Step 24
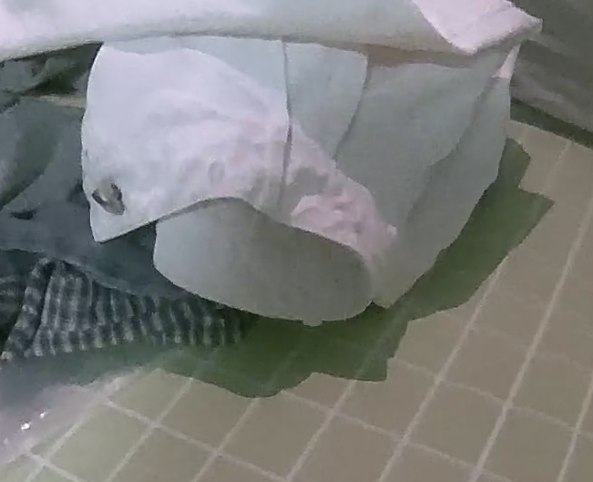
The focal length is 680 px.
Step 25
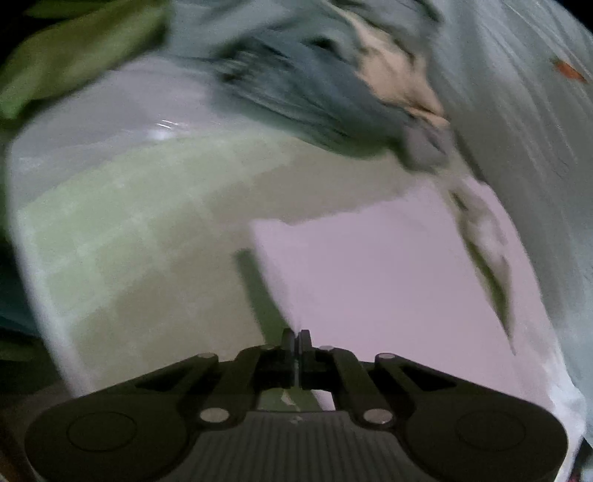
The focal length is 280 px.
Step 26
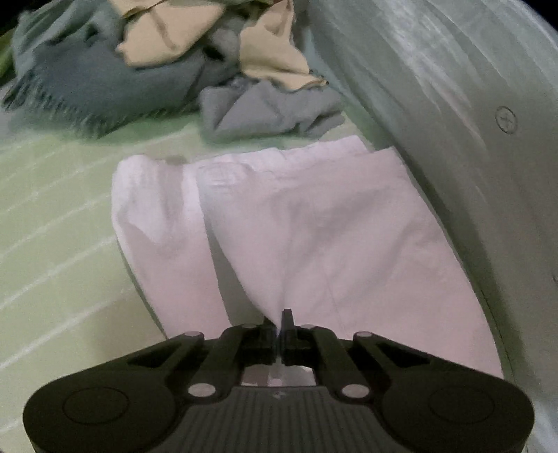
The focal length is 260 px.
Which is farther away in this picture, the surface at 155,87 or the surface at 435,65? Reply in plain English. From the camera's viewpoint, the farther of the surface at 155,87 and the surface at 435,65 is the surface at 435,65.
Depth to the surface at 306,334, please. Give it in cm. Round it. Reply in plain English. Measured from the camera, the surface at 306,334 is 10 cm away.
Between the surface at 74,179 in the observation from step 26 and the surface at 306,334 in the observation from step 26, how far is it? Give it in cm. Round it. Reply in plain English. The Euclidean distance from the surface at 306,334 in the observation from step 26 to the surface at 74,179 in the observation from step 26 measures 21 cm.
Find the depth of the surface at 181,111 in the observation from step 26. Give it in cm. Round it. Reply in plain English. The scene depth at the surface at 181,111 in the observation from step 26 is 21 cm.
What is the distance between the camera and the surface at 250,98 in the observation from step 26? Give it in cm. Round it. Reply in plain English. The camera is separated from the surface at 250,98 in the observation from step 26 by 23 cm.
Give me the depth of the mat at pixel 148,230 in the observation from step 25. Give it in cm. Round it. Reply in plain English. The estimated depth of the mat at pixel 148,230 in the observation from step 25 from the camera is 18 cm.
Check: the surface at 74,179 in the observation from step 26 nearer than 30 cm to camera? yes
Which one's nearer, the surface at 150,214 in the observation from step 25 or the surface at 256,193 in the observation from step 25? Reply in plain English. Measured from the camera, the closer of the surface at 150,214 in the observation from step 25 and the surface at 256,193 in the observation from step 25 is the surface at 150,214 in the observation from step 25.
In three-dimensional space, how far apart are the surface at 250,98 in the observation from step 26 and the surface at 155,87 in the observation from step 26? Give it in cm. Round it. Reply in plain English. The surface at 250,98 in the observation from step 26 and the surface at 155,87 in the observation from step 26 sit about 10 cm from each other.
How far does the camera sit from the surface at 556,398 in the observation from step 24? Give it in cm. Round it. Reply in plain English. The distance from the camera to the surface at 556,398 in the observation from step 24 is 30 cm.
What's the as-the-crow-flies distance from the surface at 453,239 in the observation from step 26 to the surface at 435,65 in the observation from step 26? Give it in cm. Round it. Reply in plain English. The surface at 453,239 in the observation from step 26 and the surface at 435,65 in the observation from step 26 sit about 21 cm from each other.
